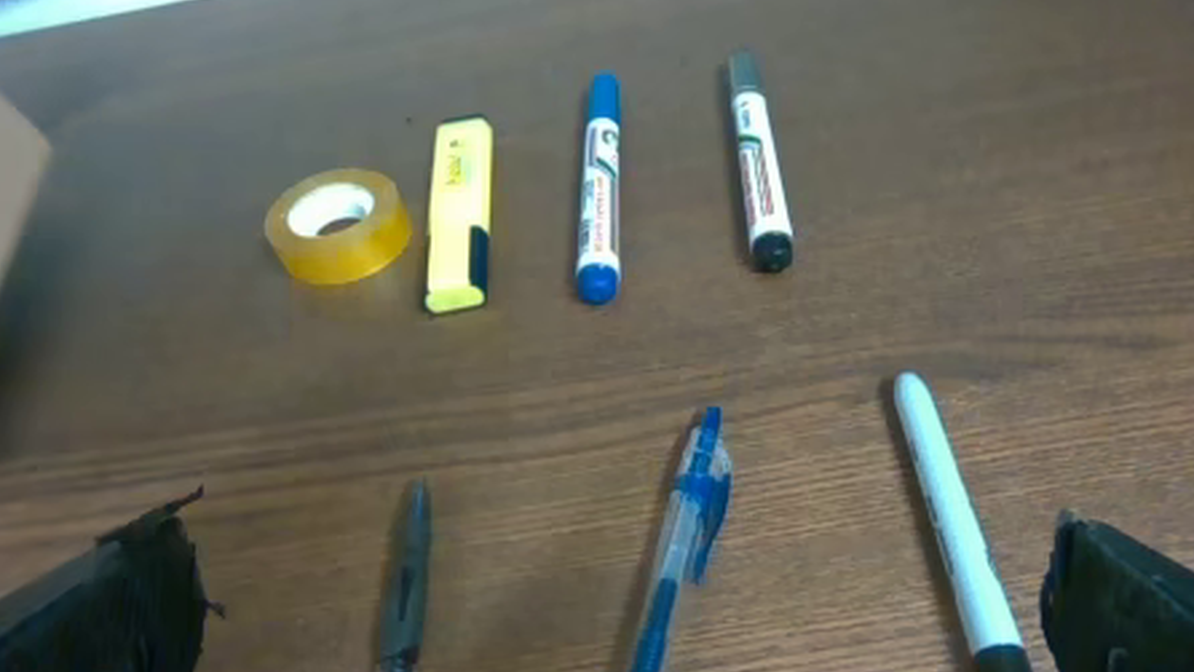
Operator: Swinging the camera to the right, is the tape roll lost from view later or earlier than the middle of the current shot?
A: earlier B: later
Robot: A
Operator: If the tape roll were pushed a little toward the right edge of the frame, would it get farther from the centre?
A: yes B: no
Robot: B
